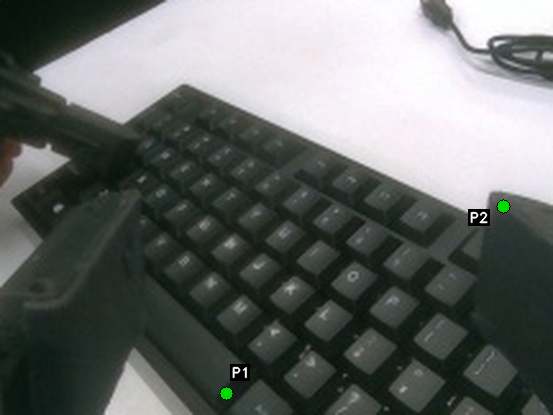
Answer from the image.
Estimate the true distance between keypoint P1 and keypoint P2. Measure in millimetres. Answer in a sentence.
The direct distance between keypoint P1 and keypoint P2 works out to 127 mm.

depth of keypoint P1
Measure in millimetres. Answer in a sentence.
The distance between the lens and keypoint P1 is 191 mm.

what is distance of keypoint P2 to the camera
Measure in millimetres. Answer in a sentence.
Judging by eye, keypoint P2 is 95 mm from the camera.

